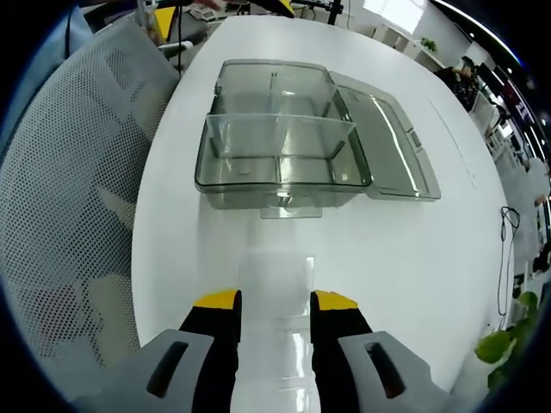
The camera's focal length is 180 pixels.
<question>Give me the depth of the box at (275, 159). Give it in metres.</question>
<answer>The camera is 0.161 m from the box at (275, 159).</answer>
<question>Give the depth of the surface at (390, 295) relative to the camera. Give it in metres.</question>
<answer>Close to 0.134 m.</answer>
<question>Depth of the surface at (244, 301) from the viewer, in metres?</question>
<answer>Its depth is about 0.123 m.</answer>
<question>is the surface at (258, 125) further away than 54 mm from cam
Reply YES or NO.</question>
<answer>YES.</answer>
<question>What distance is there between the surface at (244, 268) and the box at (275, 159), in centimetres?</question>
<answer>They're about 9.8 cm apart.</answer>
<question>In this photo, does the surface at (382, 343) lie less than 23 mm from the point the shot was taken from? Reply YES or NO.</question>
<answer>NO.</answer>
